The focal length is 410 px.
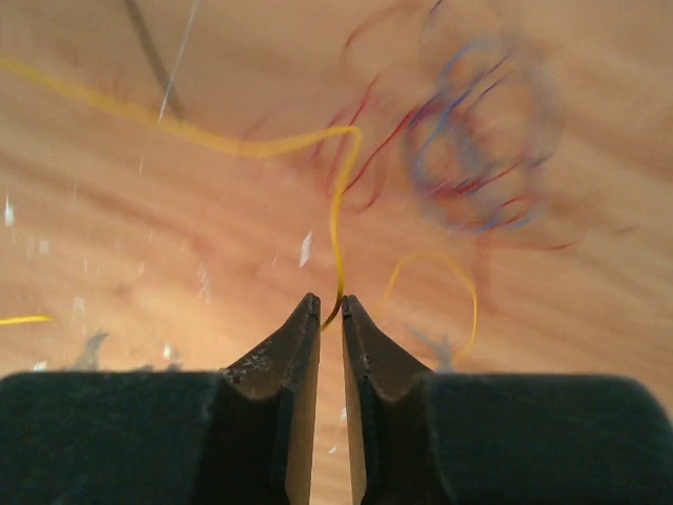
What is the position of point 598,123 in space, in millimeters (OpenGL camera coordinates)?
(259, 123, -395)

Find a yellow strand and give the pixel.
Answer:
[337, 230]

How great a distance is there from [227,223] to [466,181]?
8.67 inches

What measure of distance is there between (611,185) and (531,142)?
88 mm

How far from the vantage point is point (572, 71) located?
399 millimetres

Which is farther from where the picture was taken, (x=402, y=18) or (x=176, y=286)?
(x=402, y=18)

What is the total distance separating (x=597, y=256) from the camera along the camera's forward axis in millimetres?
380

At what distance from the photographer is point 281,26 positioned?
1.250 ft

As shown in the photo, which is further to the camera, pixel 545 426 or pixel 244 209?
pixel 244 209

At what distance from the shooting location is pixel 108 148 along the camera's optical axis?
35.6 cm

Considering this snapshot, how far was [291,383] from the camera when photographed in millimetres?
75

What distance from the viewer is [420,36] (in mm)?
391

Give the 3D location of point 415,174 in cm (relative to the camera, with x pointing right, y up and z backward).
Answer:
(7.6, 6.9, -37.5)

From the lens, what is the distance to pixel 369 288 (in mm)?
361

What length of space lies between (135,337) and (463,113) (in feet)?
1.167

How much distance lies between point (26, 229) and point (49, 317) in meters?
0.077

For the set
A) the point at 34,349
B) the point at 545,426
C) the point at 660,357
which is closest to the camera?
the point at 545,426

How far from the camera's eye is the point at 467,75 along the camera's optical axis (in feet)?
1.279
